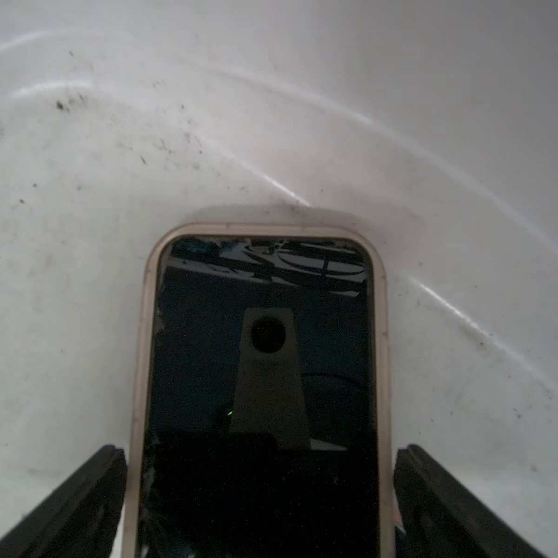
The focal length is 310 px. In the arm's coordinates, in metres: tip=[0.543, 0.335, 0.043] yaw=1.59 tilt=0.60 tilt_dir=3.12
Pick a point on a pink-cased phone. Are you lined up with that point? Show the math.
Pink-cased phone: pixel (261, 362)
Spot straight below the gripper: (275, 458)
Gap right in the image ≈ -0.005 m
Gap up in the image ≈ 0.027 m
Image right, in the arm's axes = (cos(yaw), sin(yaw)) = (cos(1.59), sin(1.59)) = (-0.019, 1.000)
Image up, in the arm's axes = (-sin(yaw), cos(yaw)) = (-1.000, -0.019)
Move = gap right × image right + gap up × image up = -0.005 × (-0.019, 1.000) + 0.027 × (-1.000, -0.019) = (-0.027, -0.006) m
Goal = tip + move = (0.543, 0.335) + (-0.027, -0.006) = (0.516, 0.329) m
Distance to move = √((-0.027)² + (-0.006)²) = 0.028 m
Lined up (within 0.02 m)? 0.028 ≥ 0.02, so no
